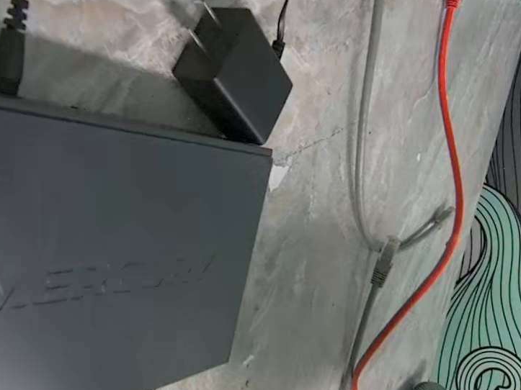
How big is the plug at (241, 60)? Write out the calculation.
Real size ≈ 4.3 cm
Edge pixels: (212, 120), (259, 26)
Apparent size = √((259 - 212)² + (120 - 26)²) = 105 px
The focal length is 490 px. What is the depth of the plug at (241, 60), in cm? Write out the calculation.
Depth = focal length × real size / apparent size = 490 × 4.3 / 105 = 20.1 cm
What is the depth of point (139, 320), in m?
0.19
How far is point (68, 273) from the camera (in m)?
0.16
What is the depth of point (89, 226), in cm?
16.0
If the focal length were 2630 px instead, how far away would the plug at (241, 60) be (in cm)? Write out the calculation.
Depth = focal length × real size / apparent size = 2630 × 4.3 / 105 = 107.7 cm
